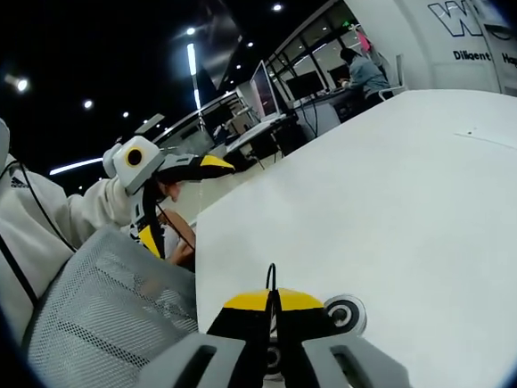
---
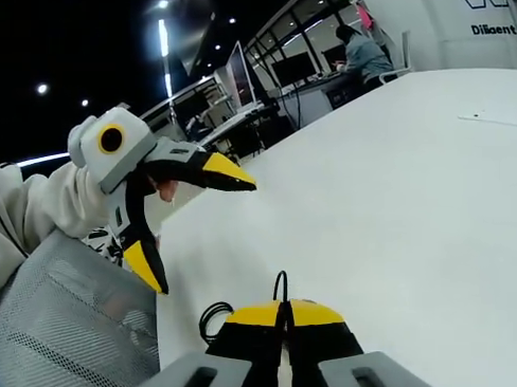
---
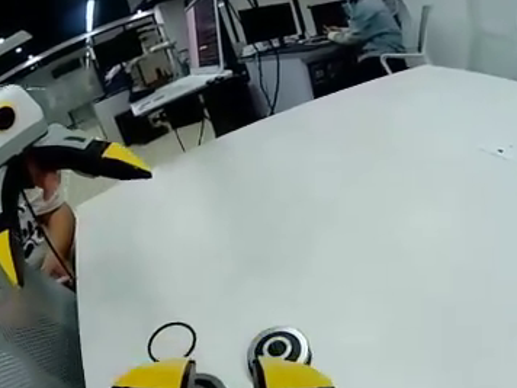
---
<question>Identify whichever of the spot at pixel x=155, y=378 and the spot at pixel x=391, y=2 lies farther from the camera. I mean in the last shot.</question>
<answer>the spot at pixel x=391, y=2</answer>
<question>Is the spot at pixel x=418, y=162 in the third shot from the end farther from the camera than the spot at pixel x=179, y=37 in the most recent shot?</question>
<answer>no</answer>
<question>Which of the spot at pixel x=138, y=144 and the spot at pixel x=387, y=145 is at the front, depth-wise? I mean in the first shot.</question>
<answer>the spot at pixel x=138, y=144</answer>
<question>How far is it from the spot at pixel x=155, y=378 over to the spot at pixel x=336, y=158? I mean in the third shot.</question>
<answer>about 16.1 inches</answer>
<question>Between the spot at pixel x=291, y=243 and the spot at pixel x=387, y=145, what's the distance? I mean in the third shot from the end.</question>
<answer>about 12.0 inches</answer>
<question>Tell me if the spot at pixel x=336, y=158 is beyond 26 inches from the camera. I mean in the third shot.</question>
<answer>no</answer>
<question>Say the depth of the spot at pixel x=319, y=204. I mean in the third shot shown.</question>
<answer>about 14.0 inches</answer>
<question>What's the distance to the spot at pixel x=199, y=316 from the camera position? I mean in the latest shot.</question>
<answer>about 9.7 inches</answer>
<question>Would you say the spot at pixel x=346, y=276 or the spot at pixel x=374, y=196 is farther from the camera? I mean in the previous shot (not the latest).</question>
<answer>the spot at pixel x=374, y=196</answer>
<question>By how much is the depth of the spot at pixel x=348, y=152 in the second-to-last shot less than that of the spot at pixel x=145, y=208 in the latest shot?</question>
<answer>3.2 inches</answer>
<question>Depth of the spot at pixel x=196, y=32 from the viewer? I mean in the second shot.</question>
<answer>about 23.6 inches</answer>
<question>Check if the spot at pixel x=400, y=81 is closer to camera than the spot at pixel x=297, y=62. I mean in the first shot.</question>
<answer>yes</answer>
